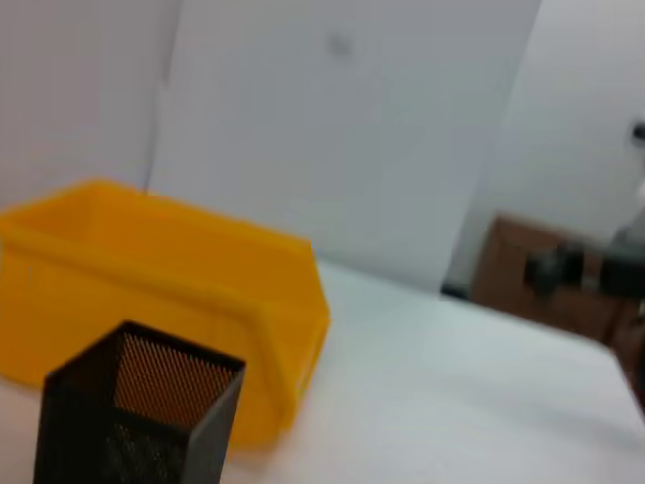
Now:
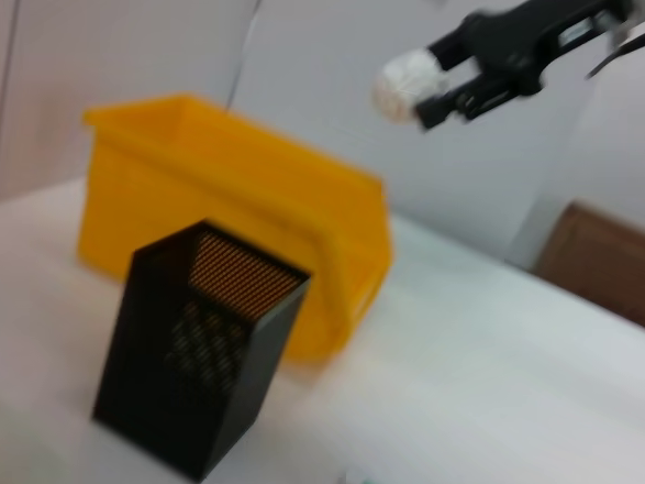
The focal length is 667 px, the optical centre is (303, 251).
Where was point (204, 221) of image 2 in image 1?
[125, 322]
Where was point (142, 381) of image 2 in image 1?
out of view
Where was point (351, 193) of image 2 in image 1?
[277, 259]
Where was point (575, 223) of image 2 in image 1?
[502, 234]
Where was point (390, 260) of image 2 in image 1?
[327, 320]
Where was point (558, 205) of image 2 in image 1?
[484, 218]
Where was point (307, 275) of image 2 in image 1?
[240, 365]
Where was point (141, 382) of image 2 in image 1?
out of view
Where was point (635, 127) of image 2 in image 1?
[543, 135]
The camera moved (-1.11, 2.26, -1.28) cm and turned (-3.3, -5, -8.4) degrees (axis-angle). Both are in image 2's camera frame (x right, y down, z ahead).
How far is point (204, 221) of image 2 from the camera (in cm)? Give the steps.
In image 1: (125, 322)
Lens distortion: small
With the camera's turn undone = (125, 322) rotated by (3.3, 5, 8.4) degrees = (181, 261)
Parallax in y = 261 - 221 = 40 px
Pixels from centre = 261 - 251 = 10 px
Depth = (focal length * move down - pixels from centre * move ahead) / parallax = (667 * 2.26 - 10 * (-1.28)) / 40 = (1507.42 - (-12.8)) / 40 = 1520.22 / 40 = 38.0 cm
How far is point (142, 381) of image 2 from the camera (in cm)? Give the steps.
In image 1: out of view, so can't triangulate
Depth by eye: about 34.0 cm
